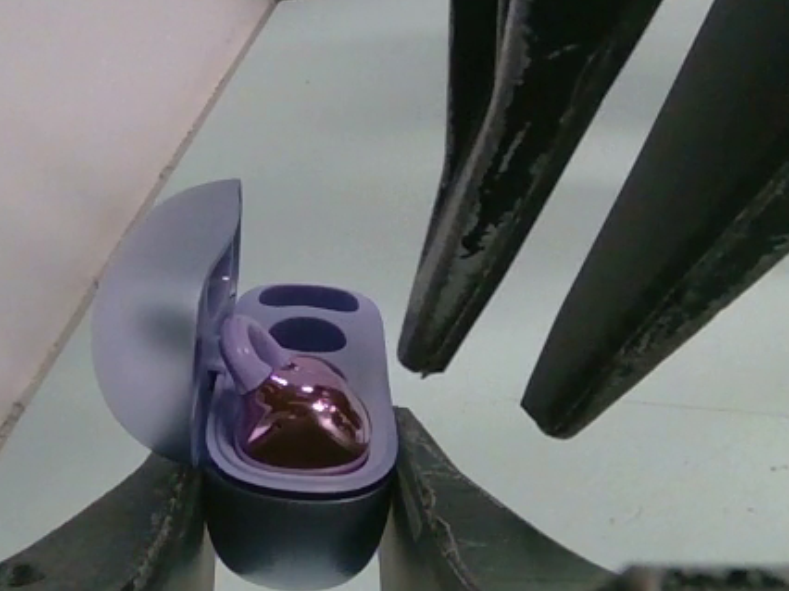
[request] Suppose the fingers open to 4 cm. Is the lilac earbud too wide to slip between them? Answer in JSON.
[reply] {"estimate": false}
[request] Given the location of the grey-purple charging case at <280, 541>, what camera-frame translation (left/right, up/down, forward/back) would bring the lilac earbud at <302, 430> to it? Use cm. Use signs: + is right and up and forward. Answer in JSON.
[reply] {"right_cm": -0.2, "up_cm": -0.8, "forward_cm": -2.7}
